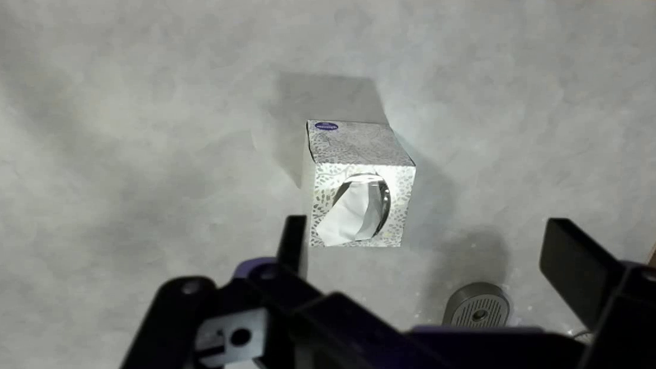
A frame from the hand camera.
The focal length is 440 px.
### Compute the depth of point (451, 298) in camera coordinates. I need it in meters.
about 0.761 m

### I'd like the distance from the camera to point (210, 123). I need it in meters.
about 0.564 m

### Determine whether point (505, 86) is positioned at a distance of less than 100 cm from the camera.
yes

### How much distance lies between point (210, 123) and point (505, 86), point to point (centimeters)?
about 39.7 cm

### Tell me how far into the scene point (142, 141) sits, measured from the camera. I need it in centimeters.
about 56.6 cm

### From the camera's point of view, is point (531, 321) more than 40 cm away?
yes

